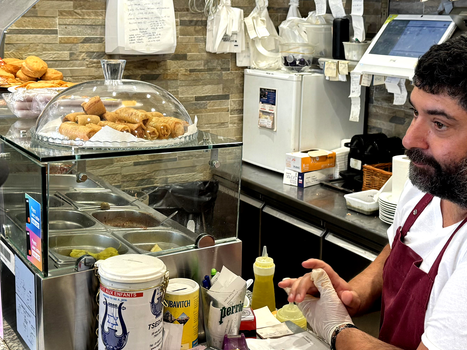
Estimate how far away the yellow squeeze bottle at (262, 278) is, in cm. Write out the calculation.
Opposite edges: (266, 245), (263, 307)
Physical size ≈ 17.5 cm
Size in the image = √((266 - 263)² + (307 - 245)²) = 62 px
Focal length ≈ 670 px
Depth = focal length × physical size / size in the image = 670 × 17.5 / 62 = 189.1 cm
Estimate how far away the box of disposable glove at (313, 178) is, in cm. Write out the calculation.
Opposite edges: (283, 177), (338, 176)
Physical size ≈ 32.2 cm
Size in the image = √((338 - 283)² + (177 - 176)²) = 55 px
Depth = focal length × physical size / size in the image = 670 × 32.2 / 55 = 392.3 cm
